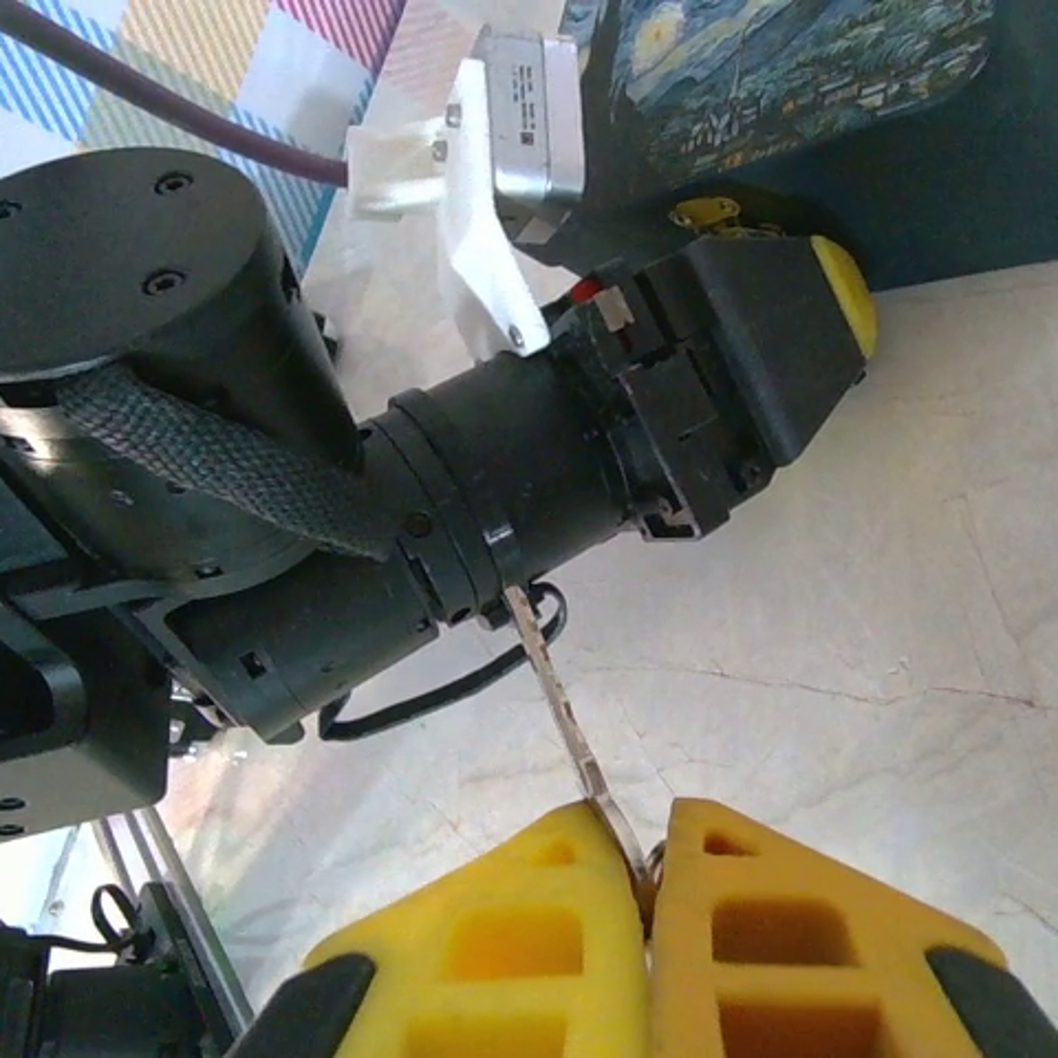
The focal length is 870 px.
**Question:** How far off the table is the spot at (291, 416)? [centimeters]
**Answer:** 16.6 cm

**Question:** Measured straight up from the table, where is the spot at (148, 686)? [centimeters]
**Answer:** 15.7 cm

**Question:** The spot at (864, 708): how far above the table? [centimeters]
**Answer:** 0.0 cm

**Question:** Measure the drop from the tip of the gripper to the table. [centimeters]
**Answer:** 14.3 cm

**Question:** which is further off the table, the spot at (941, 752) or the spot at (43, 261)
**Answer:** the spot at (43, 261)

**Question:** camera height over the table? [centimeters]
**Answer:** 21.5 cm

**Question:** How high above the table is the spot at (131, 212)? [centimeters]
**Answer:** 19.4 cm

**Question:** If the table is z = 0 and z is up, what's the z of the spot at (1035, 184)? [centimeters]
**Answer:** 3.8 cm

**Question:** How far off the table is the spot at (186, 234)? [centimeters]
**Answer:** 18.8 cm

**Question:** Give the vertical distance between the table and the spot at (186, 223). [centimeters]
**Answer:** 18.8 cm

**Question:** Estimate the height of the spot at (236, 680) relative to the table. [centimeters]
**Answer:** 14.9 cm

